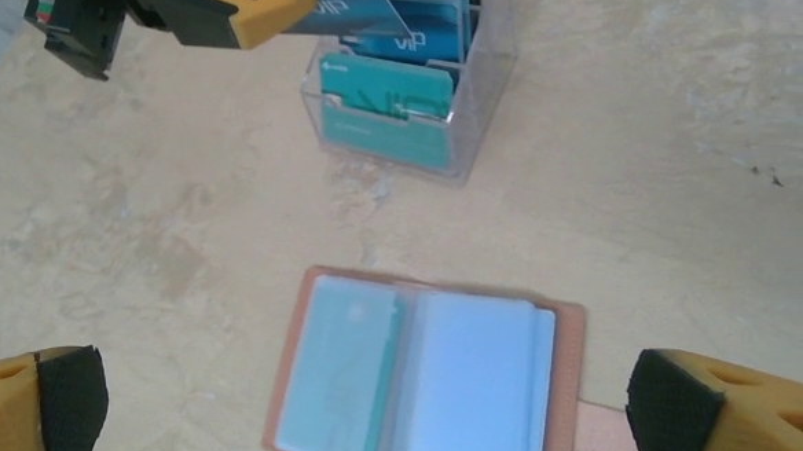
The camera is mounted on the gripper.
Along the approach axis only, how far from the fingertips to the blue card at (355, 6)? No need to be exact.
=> Estimated 0.18 m.
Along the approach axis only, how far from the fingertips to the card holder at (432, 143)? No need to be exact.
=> Estimated 0.21 m.
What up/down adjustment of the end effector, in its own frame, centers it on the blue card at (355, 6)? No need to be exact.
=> 0.03 m up in the wrist view.
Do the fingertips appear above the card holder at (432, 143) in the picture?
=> No.
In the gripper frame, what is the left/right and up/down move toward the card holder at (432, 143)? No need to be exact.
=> Go 0.04 m to the right and 0.05 m down.
